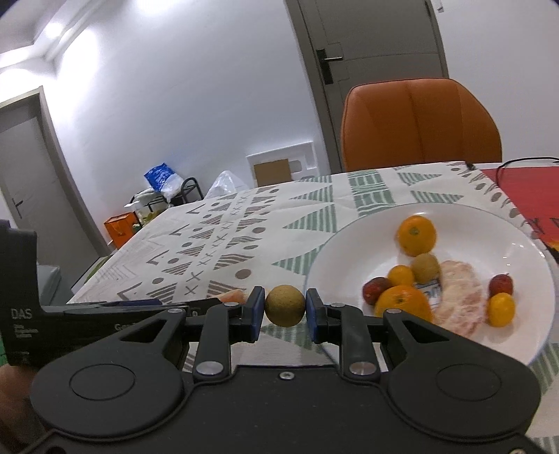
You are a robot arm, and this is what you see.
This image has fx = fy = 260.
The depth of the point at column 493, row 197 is 25.3cm.
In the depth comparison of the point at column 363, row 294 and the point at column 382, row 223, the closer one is the point at column 363, row 294.
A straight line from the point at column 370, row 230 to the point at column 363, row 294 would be 7.7cm long.
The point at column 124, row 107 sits 163.4cm from the camera.
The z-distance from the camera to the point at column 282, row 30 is 122.5cm.
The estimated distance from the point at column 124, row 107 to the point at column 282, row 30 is 137.0cm.
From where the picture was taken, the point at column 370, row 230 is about 24.7cm away.
